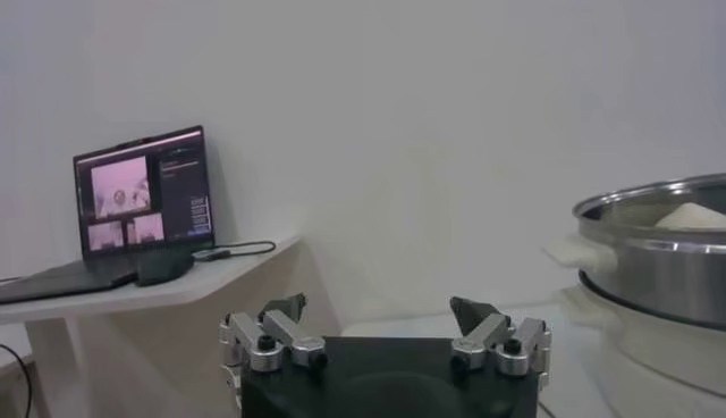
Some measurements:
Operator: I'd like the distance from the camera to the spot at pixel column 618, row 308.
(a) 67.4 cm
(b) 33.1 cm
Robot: (b)
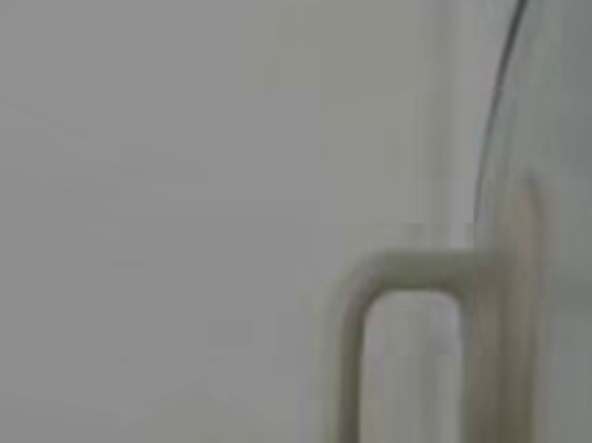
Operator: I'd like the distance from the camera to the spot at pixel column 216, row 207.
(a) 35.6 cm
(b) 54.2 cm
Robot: (b)
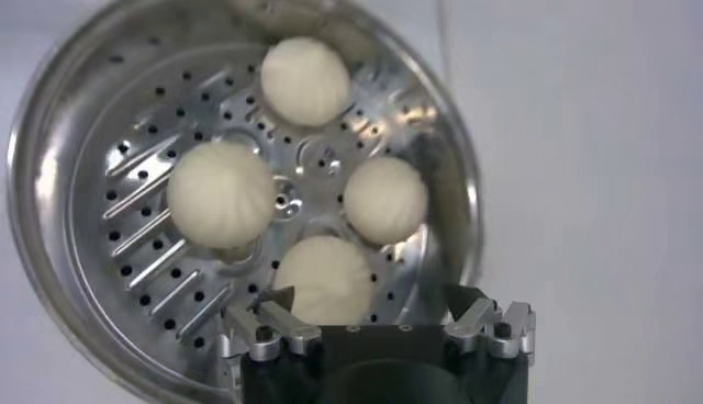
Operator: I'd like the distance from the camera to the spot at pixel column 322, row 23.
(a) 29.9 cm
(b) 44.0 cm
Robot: (a)
